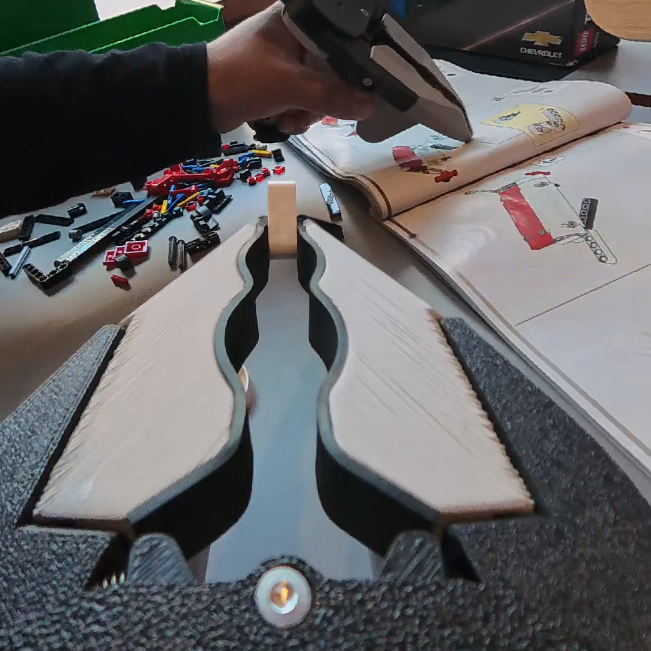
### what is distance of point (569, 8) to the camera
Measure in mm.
About 423 millimeters

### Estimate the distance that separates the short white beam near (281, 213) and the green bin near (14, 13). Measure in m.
About 0.721 meters

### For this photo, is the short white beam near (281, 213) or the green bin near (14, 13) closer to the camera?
The short white beam

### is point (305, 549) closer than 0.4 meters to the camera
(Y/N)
Y

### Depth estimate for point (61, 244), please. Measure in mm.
About 396 millimeters

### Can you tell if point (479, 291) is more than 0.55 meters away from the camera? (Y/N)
N

